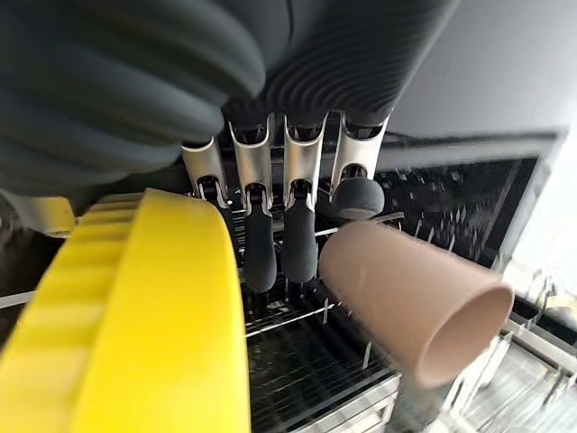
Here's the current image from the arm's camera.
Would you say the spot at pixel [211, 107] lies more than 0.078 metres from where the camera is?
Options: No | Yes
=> No
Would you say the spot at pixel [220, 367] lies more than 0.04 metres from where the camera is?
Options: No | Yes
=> Yes
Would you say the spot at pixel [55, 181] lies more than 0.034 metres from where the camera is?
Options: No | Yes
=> Yes
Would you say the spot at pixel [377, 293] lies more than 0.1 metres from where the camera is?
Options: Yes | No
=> Yes
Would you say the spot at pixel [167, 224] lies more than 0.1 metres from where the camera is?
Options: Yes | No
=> No
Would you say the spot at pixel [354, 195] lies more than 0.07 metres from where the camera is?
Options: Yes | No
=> Yes
